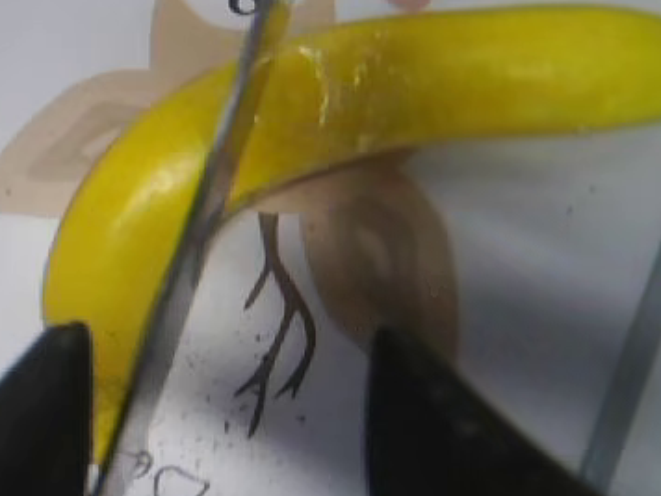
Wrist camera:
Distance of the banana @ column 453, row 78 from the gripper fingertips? 11.6 cm
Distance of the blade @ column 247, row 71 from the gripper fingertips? 11.8 cm
